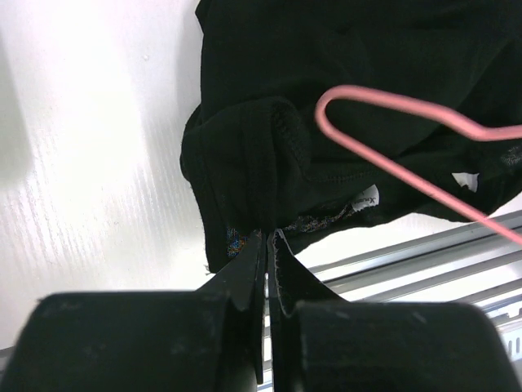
Question: Sideways, where's the white label at pixel (x=367, y=199) compared to the fingertips? Roughly is fine. Don't use digits.
Answer: right by seven centimetres

Question: Along the approach vector, what's the offset from the TCP to the white label at pixel (x=367, y=199)? Roughly is fine. Don't use digits.
Answer: six centimetres

